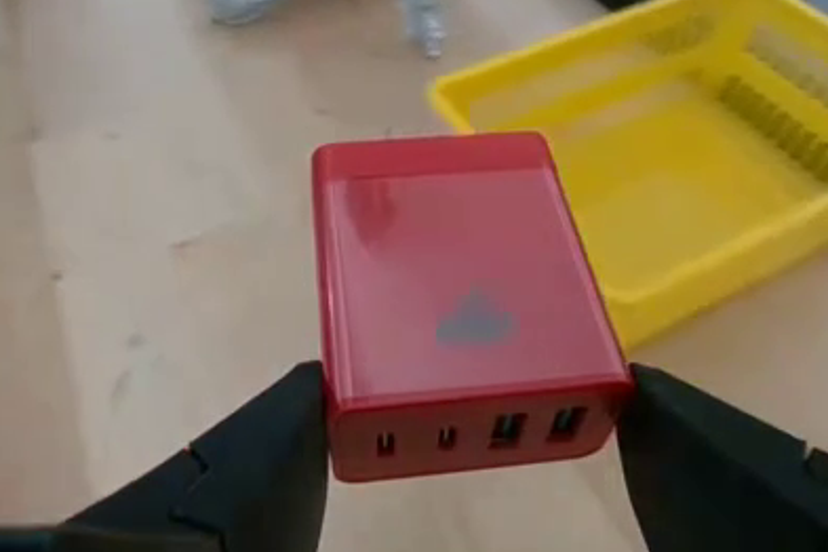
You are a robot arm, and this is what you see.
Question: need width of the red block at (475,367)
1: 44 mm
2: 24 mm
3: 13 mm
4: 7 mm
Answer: 1

